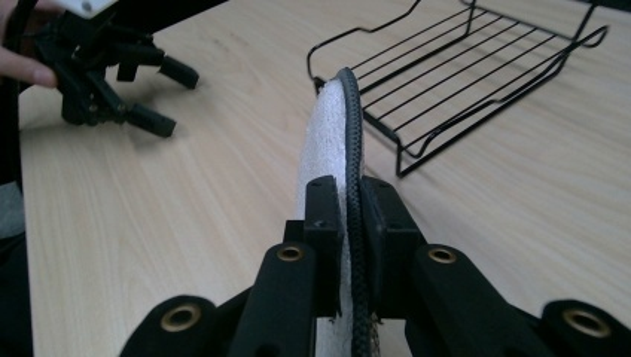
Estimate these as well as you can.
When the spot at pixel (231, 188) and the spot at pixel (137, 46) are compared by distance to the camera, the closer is the spot at pixel (231, 188).
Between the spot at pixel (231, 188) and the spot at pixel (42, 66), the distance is one hundred ninety-seven millimetres.
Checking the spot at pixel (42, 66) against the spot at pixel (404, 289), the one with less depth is the spot at pixel (404, 289).
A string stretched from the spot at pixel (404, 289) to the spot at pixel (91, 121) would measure three hundred sixteen millimetres.
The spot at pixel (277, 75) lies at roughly three hundred seventy millimetres from the camera.
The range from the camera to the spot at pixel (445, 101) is two hundred ninety-six millimetres.
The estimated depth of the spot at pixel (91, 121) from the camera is two hundred eighty-seven millimetres.
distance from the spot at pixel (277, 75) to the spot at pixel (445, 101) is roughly one hundred eighty-five millimetres
